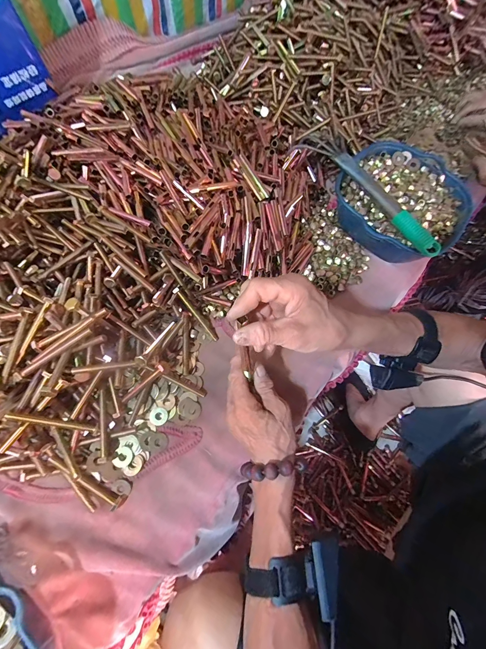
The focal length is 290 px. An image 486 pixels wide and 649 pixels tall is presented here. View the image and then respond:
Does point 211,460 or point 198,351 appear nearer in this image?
point 211,460

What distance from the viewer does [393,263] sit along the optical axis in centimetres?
53.7

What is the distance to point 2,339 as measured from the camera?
38.9 centimetres

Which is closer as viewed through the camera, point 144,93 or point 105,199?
point 105,199

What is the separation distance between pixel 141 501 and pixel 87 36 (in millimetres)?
1001

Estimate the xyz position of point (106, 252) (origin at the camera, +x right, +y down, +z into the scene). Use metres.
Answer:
(-0.218, -0.116, 0.467)

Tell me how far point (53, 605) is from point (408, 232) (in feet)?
2.234

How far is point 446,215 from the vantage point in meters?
0.503

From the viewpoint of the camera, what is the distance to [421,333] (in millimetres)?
340

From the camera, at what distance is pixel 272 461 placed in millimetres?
345

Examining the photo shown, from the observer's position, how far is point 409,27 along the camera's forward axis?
2.299ft

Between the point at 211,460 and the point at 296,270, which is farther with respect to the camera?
the point at 296,270

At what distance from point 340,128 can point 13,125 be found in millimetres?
614

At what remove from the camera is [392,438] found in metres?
0.847

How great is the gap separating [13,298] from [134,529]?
35.7 centimetres

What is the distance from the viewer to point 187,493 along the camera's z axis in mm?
392

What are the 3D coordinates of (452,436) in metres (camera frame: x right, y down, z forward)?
(0.327, 0.174, 0.447)

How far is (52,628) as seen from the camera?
1.101ft

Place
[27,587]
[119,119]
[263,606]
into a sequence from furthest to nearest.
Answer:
[119,119] → [27,587] → [263,606]

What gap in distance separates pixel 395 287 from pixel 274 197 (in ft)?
0.899

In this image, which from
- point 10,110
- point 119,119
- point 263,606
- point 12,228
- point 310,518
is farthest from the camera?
point 310,518

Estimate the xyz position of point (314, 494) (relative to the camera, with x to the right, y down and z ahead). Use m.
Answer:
(0.188, 0.439, 0.760)

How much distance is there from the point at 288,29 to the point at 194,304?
1.954 feet
